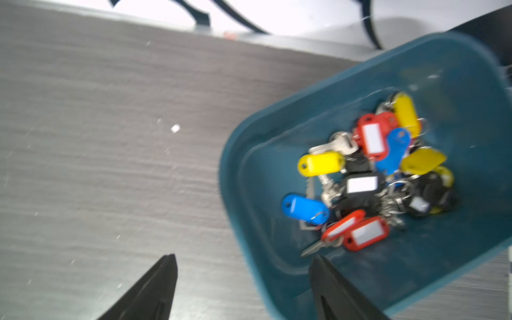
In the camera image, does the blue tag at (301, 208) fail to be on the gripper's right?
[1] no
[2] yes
1
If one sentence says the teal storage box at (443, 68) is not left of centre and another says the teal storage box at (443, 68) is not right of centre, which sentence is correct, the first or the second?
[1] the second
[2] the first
2
